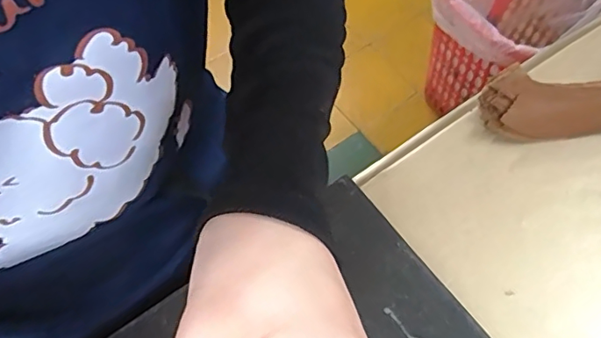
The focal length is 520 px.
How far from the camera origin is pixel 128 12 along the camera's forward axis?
24.9 cm

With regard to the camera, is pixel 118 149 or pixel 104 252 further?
pixel 104 252

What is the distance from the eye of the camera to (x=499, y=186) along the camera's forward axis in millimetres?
387

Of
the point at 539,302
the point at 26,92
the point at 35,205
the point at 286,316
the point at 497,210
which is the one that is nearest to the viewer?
the point at 286,316

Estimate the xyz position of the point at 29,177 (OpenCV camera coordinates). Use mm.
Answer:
(-132, 5, 272)

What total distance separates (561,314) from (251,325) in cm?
26.5

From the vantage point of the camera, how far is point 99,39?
0.815ft

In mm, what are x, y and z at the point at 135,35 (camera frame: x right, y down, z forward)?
(-75, -61, 257)

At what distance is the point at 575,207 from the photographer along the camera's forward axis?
1.242 ft

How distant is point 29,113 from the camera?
0.253 m

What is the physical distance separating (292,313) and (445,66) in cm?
102.5

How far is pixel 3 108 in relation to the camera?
0.794 ft

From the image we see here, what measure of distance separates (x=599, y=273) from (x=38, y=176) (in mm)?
358

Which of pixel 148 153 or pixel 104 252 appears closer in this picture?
pixel 148 153

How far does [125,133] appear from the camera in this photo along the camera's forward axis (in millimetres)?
287

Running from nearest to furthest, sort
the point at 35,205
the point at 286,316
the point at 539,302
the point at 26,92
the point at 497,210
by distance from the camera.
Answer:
the point at 286,316 → the point at 26,92 → the point at 35,205 → the point at 539,302 → the point at 497,210

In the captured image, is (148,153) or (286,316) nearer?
(286,316)

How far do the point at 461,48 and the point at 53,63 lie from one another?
2.988 feet

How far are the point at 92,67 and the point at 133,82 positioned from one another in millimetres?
21

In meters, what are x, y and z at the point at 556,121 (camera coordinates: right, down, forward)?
(0.202, -0.037, 0.398)

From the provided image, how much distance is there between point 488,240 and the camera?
366 mm

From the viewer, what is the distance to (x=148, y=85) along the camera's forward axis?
0.917ft

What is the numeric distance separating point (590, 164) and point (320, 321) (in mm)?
321
